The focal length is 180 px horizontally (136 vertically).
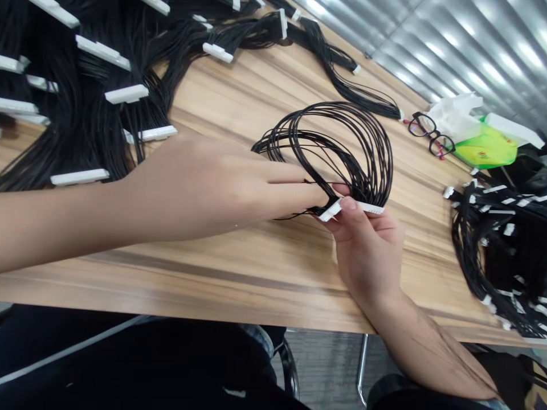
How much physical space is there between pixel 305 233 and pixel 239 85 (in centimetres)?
25.5

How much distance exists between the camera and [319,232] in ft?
0.714

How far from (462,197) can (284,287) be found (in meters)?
0.398

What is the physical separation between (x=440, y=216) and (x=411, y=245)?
0.118 meters

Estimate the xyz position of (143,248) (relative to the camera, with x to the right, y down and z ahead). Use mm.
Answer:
(-108, 48, 157)

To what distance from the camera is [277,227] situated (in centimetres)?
20.2

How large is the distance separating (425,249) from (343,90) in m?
0.368

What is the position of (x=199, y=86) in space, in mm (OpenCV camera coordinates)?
(-83, -176, 204)

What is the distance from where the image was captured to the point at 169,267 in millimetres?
161

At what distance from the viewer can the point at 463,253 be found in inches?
11.85

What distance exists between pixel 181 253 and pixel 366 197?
17.5 cm

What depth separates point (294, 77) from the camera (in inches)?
10.03

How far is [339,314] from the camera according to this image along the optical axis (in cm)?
20.9

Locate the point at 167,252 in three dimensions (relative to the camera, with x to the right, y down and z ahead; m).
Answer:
(-0.092, 0.055, 0.162)

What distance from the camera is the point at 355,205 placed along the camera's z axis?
0.486 ft

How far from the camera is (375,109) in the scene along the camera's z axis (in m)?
0.301

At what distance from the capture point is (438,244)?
295mm
